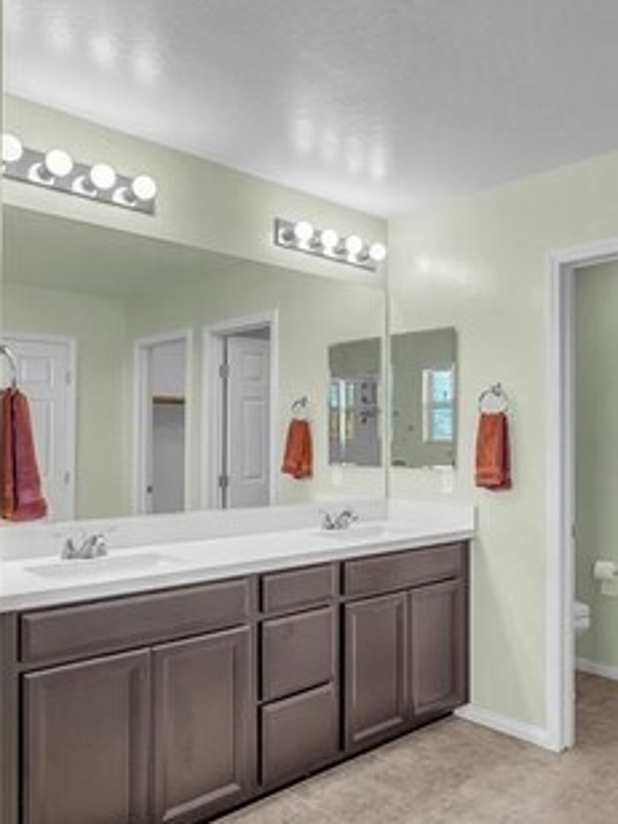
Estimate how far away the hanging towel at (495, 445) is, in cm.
325.5
